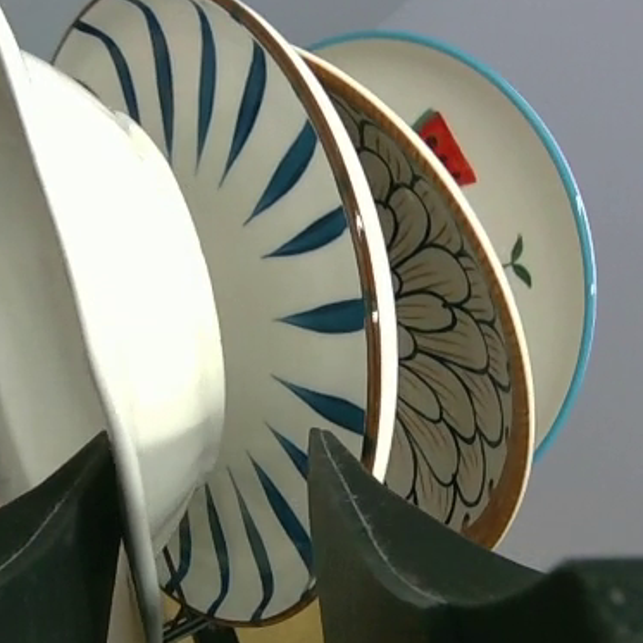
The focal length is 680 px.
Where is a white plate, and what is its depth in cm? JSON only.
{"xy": [524, 199], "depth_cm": 23.4}
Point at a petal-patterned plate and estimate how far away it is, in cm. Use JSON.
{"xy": [168, 50], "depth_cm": 18.7}
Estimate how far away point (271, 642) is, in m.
0.554
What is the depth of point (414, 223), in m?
0.203
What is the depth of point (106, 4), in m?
0.203
